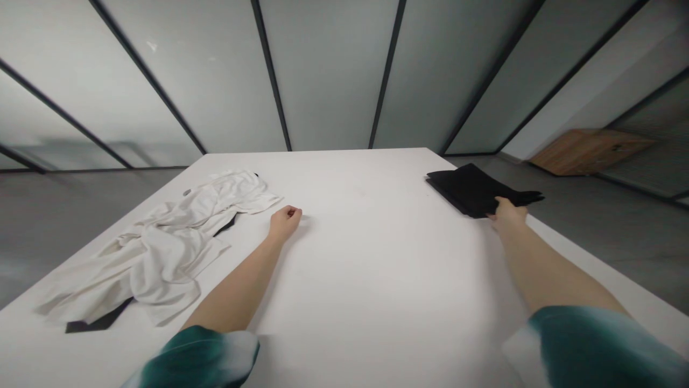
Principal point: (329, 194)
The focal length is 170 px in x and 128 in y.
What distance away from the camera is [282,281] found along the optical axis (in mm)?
340

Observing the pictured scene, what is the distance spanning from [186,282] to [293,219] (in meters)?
0.259

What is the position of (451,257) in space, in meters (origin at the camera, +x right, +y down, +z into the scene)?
(0.282, 0.193, 0.388)

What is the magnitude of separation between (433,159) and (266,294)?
0.939 metres

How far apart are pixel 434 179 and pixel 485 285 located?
0.457 metres

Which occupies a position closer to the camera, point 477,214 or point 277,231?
point 277,231

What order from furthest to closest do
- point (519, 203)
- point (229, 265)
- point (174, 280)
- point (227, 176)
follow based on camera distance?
point (227, 176) → point (519, 203) → point (229, 265) → point (174, 280)

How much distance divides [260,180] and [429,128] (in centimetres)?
205.0

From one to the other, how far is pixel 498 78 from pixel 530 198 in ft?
6.946

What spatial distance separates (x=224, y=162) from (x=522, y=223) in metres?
1.047

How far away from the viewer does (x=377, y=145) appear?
81.41 inches

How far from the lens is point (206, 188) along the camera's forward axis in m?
0.542

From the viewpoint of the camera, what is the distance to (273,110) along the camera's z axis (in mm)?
1671

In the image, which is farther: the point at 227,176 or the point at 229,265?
the point at 227,176

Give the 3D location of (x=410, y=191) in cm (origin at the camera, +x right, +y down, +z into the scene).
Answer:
(28.8, -1.5, 59.6)

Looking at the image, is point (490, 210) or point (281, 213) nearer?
point (281, 213)

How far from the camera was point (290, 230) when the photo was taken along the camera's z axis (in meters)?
0.404

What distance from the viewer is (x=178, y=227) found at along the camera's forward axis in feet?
1.365

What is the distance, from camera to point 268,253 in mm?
354

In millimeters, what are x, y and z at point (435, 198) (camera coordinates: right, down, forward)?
(357, 15, 566)

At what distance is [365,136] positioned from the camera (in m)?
2.028

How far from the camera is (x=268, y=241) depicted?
14.57 inches

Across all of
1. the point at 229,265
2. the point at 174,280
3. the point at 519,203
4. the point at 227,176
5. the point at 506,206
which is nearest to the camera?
the point at 174,280
